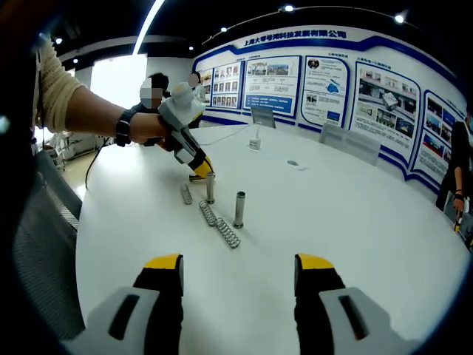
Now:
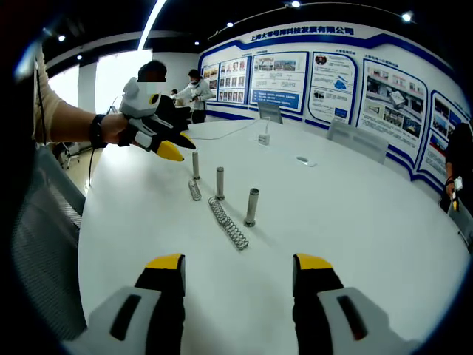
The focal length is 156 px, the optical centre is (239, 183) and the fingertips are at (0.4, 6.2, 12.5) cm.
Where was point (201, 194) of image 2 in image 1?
[193, 198]
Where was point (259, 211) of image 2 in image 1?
[246, 214]
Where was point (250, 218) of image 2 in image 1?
[239, 220]
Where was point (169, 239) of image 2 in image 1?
[163, 241]
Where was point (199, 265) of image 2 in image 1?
[196, 266]
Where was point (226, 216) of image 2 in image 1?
[216, 218]
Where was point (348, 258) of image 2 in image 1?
[345, 258]
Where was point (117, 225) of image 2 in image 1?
[113, 227]
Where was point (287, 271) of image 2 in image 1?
[284, 272]
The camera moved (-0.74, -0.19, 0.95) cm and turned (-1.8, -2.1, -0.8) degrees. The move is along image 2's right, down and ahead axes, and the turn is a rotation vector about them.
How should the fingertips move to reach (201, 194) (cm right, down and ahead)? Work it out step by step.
Match in image 1: (193, 198)
Lens distortion: small
Corrected for the turn = (193, 198) rotated by (1.8, 2.1, 0.8) degrees = (199, 192)
Disparity in x = 199 - 201 = -2 px, too small to triangulate
Estimated depth ≈ 27.4 cm
Right of the camera = (x - centre x) × depth / focal length = (201 - 239) × 27.4 / 156 = -6.7 cm
Down from the camera = (y - centre y) × depth / focal length = (194 - 183) × 27.4 / 156 = 1.9 cm
From the fingertips = (right, down, depth) - fingertips = (-6.7, 1.9, 27.4) - (0.4, 6.2, 12.5) = (-7.1, -4.3, 14.9) cm
Is that point where the fingertips would close? no
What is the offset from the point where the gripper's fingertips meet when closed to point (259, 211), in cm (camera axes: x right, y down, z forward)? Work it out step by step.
Match in image 1: (246, 214)
Lens distortion: small
Corrected for the turn = (246, 214) rotated by (1.8, 2.1, 0.8) degrees = (251, 209)
Disparity in x = 251 - 259 = -8 px, too small to triangulate
Estimated depth ≈ 24.5 cm
Right of the camera ≈ 3.3 cm
Down from the camera ≈ 4.6 cm
From the fingertips = (right, down, depth) - fingertips = (3.3, 4.6, 24.5) - (0.4, 6.2, 12.5) = (2.9, -1.6, 12.0) cm
Is that point where the fingertips would close? no
